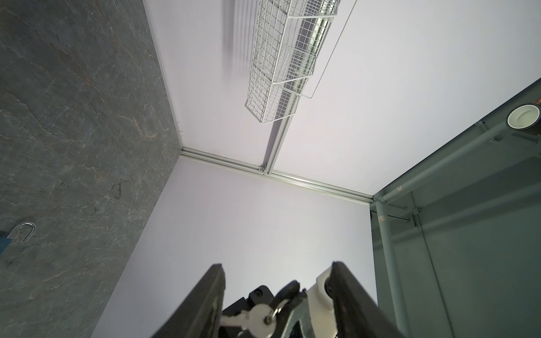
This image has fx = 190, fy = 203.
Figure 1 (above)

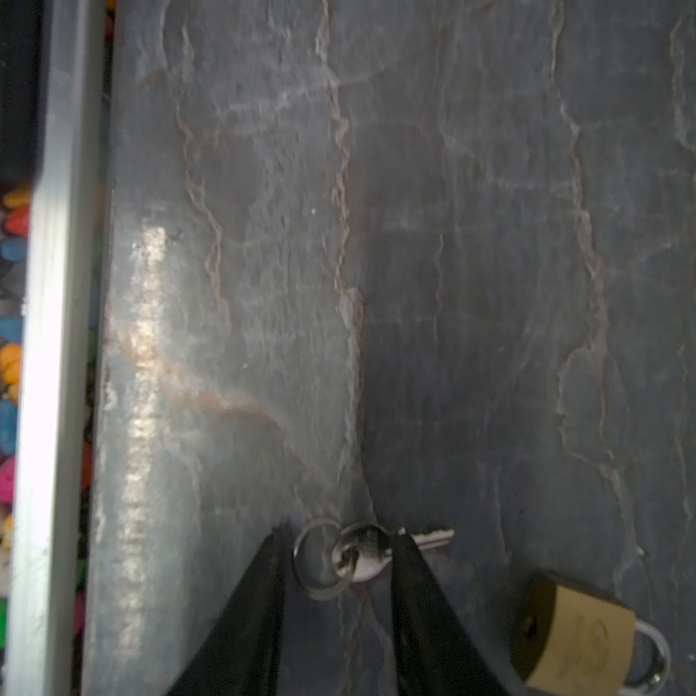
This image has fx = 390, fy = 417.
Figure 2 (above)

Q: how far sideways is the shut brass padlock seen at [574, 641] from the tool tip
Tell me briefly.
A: About 2.4 inches right, I think.
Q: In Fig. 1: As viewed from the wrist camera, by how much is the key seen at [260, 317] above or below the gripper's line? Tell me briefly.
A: 1.0 inches down relative to the gripper axis.
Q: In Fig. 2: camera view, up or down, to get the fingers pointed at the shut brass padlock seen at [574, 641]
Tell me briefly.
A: Looks like down.
